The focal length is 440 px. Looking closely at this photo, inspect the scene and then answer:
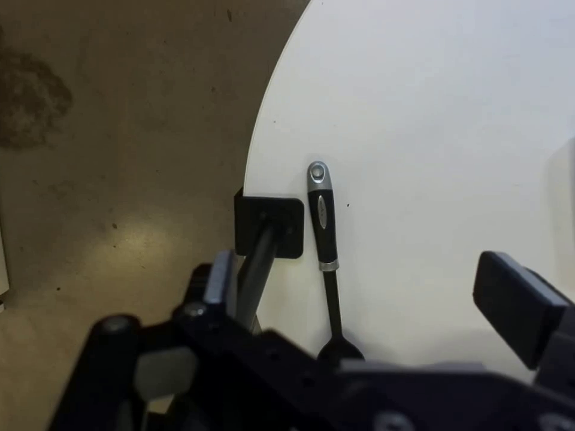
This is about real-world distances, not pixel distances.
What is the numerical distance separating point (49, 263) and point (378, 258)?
1.264 metres

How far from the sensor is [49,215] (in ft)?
4.529

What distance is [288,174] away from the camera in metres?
0.525

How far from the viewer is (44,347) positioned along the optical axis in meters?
1.509

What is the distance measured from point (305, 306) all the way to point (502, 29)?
1.257 ft

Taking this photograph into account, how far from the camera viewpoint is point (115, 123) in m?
1.289

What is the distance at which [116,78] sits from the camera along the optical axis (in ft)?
4.122

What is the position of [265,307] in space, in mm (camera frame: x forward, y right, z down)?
(574, -29, 121)

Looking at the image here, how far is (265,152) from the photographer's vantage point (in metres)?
0.520

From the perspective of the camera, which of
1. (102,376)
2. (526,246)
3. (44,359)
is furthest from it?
(44,359)

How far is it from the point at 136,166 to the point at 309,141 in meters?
0.941

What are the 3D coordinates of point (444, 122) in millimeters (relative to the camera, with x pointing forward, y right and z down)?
(494, 173, -103)

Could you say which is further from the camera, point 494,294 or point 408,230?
point 408,230

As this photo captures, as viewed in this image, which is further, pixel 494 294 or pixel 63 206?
pixel 63 206

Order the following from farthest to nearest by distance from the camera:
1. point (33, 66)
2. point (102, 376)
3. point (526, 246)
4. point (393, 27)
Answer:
point (33, 66) > point (526, 246) > point (393, 27) > point (102, 376)

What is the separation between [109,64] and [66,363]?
3.374 feet

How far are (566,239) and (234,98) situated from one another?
93.5 centimetres

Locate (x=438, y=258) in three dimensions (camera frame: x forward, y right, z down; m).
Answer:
(0.533, 0.180, 0.052)

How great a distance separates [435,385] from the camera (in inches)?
3.66

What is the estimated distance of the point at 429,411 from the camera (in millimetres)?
86

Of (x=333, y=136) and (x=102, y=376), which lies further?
(x=333, y=136)

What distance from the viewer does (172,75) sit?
1.240m

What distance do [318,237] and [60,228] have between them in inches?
45.69
